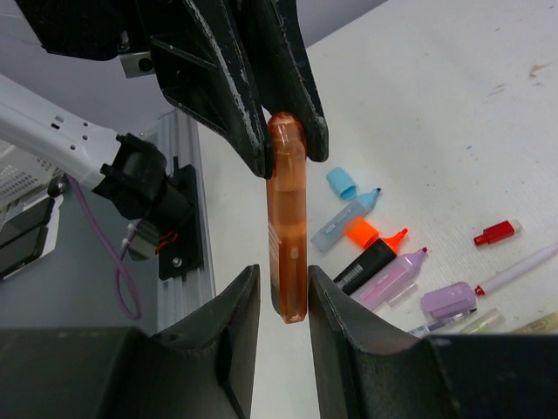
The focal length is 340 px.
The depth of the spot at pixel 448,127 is 16.2 in.
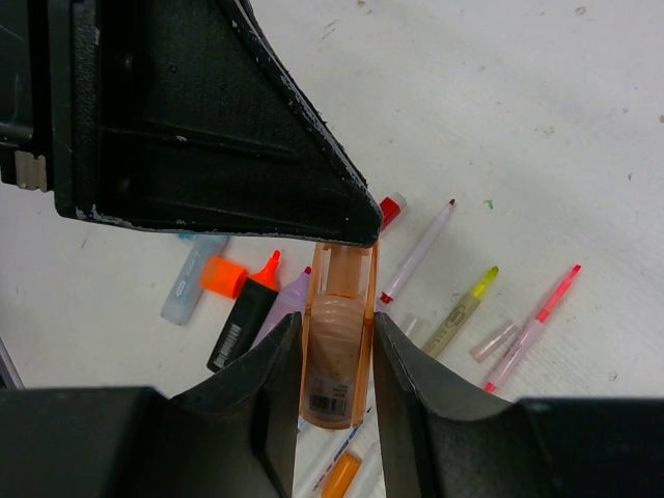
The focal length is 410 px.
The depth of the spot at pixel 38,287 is 15.0 in.
